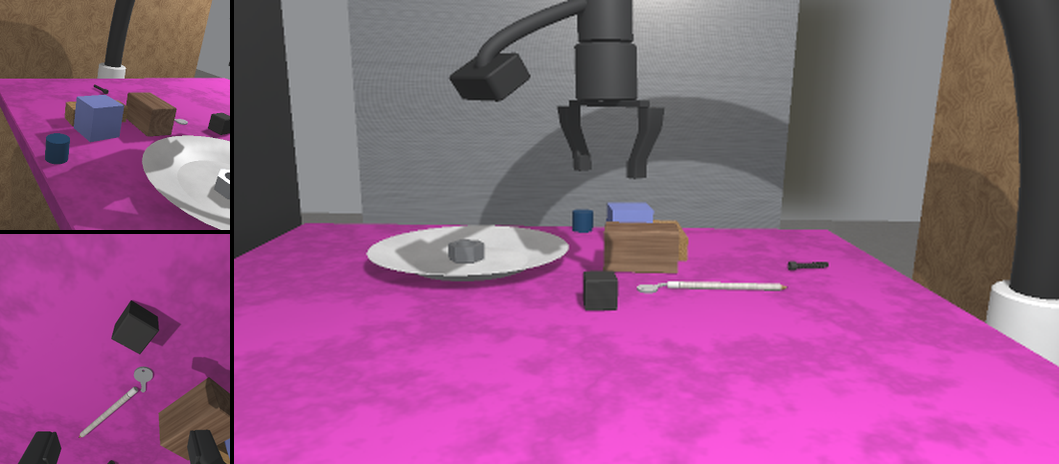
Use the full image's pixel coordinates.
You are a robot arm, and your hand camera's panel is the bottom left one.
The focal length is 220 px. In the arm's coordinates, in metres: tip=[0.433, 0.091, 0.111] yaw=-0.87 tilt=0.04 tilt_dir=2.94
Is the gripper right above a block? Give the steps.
Block: pixel (135, 327)
Going straight down, the gripper lands at: (133, 341)
Error right in the image ≈ 0.002 m
Error up in the image ≈ 0.015 m
Image right, in the arm's axes = (cos(yaw), sin(yaw)) = (cos(-0.87), sin(-0.87)) = (0.645, -0.764)
Image up, in the arm's axes = (-sin(yaw), cos(yaw)) = (0.764, 0.645)
Move = error right * image right + error up * image up = 0.002 * (0.645, -0.764) + 0.015 * (0.764, 0.645) = (0.013, 0.008) m
New position = tip + move = (0.433, 0.091) + (0.013, 0.008) = (0.446, 0.099) m
Length of the move = sqrt(0.013^2 + 0.008^2) = 0.015 m
Lined up (within 0.02 m)? 0.015 < 0.02, so yes
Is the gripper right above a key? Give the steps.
Key: pixel (143, 376)
Going straight down, the gripper lands at: (133, 341)
Error right in the image ≈ 0.010 m
Error up in the image ≈ -0.071 m
Image right, in the arm's axes = (cos(yaw), sin(yaw)) = (cos(-0.87), sin(-0.87)) = (0.645, -0.764)
Image up, in the arm's axes = (-sin(yaw), cos(yaw)) = (0.764, 0.645)
Move = error right * image right + error up * image up = 0.010 * (0.645, -0.764) + (-0.071) * (0.764, 0.645) = (-0.048, -0.053) m
New position = tip + move = (0.433, 0.091) + (-0.048, -0.053) = (0.385, 0.038) m
Length of the move = sqrt((-0.048)^2 + (-0.053)^2) = 0.072 m
Lined up (within 0.02 m)? 0.072 >= 0.02, so no
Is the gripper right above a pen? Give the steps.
Pen: pixel (109, 411)
Going straight down, the gripper lands at: (133, 341)
Error right in the image ≈ -0.037 m
Error up in the image ≈ -0.132 m
Image right, in the arm's axes = (cos(yaw), sin(yaw)) = (cos(-0.87), sin(-0.87)) = (0.645, -0.764)
Image up, in the arm's axes = (-sin(yaw), cos(yaw)) = (0.764, 0.645)
Move = error right * image right + error up * image up = -0.037 * (0.645, -0.764) + (-0.132) * (0.764, 0.645) = (-0.125, -0.057) m
New position = tip + move = (0.433, 0.091) + (-0.125, -0.057) = (0.308, 0.034) m
Length of the move = sqrt((-0.125)^2 + (-0.057)^2) = 0.137 m
Lined up (within 0.02 m)? 0.137 >= 0.02, so no
